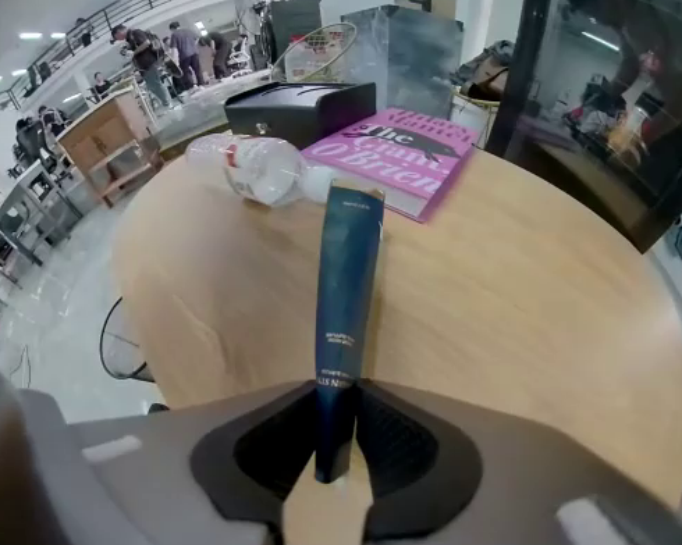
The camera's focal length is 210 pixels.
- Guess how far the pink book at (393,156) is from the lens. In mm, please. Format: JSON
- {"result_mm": 222}
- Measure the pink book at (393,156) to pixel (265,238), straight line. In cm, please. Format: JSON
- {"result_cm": 16.9}
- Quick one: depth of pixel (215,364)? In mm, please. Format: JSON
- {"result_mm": 135}
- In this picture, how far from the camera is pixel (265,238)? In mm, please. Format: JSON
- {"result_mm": 201}
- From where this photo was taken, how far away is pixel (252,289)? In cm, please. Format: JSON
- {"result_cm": 16.9}
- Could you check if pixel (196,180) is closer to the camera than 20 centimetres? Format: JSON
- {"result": false}
